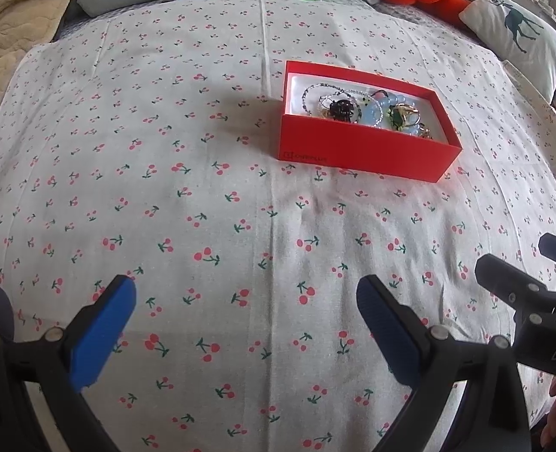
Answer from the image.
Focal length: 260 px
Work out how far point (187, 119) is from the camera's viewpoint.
Estimated at 25.0 centimeters.

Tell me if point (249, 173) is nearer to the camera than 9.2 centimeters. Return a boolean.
False

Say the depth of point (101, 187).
Its depth is about 20.4 centimeters.

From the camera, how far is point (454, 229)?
Estimated at 21.6 centimeters.

